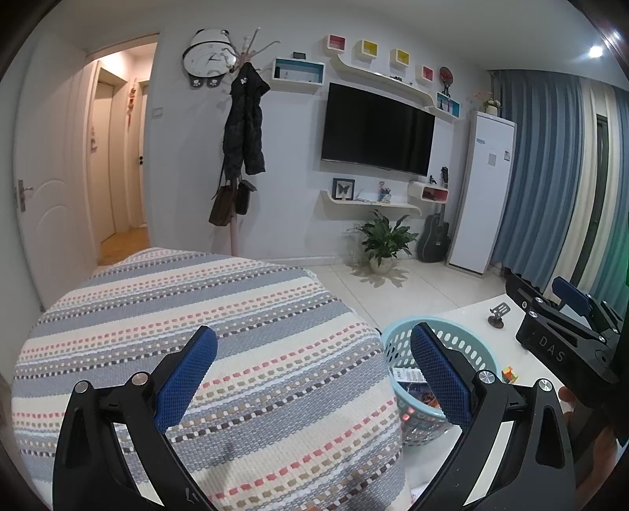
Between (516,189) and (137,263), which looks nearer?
(137,263)

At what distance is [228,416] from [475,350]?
503 mm

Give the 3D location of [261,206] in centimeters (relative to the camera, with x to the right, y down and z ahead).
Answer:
(-40.1, -41.4, 180.3)

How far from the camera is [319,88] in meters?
1.509

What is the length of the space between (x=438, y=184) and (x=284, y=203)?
1.624 meters

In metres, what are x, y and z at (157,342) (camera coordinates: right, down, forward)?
(-0.212, 0.111, 0.266)

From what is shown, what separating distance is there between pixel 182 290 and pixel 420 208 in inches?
93.49

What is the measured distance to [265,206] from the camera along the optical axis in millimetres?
1812

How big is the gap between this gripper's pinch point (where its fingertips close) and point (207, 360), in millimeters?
60

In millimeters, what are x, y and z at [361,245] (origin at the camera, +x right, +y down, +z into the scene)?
(449, -136, 2242)

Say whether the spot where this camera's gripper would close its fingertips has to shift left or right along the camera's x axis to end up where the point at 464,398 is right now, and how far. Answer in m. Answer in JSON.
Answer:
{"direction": "right", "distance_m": 0.049}

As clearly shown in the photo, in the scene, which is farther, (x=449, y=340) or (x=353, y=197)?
(x=353, y=197)

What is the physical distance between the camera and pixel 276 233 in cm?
193.7

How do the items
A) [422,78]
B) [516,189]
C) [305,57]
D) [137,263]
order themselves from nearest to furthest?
[137,263], [305,57], [422,78], [516,189]

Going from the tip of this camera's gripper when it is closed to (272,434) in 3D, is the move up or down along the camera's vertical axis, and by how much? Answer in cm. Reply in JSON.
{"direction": "down", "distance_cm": 13.8}

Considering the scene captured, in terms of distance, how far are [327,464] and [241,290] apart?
30.9cm

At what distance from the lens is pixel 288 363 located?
0.282 metres

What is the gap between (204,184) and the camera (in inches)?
62.73

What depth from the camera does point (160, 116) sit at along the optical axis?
1249 mm

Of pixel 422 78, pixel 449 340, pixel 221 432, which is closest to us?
pixel 221 432

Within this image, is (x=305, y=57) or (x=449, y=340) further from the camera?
(x=305, y=57)

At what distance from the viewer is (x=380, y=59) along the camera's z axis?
4.933ft

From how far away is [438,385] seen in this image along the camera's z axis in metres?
0.076

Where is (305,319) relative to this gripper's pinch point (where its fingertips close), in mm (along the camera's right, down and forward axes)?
(-13, 55, 233)

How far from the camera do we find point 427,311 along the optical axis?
1634mm

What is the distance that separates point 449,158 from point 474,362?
7.955 feet

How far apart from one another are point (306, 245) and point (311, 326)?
1732mm
